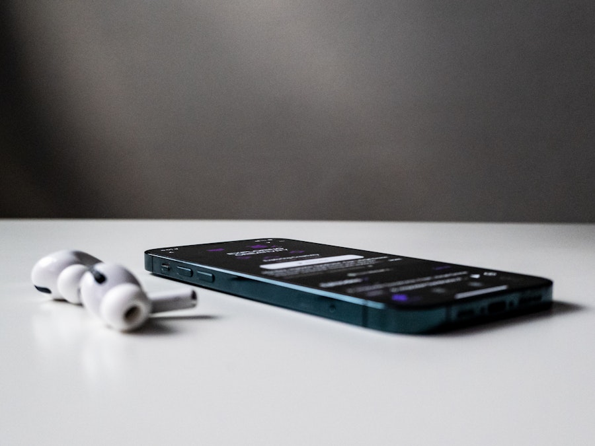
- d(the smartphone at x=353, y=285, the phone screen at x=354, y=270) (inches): 1.1
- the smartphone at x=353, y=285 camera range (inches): 13.9
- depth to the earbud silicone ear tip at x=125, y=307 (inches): 13.4
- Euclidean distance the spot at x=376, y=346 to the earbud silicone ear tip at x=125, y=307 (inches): 3.1
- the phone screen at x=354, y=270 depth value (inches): 15.0
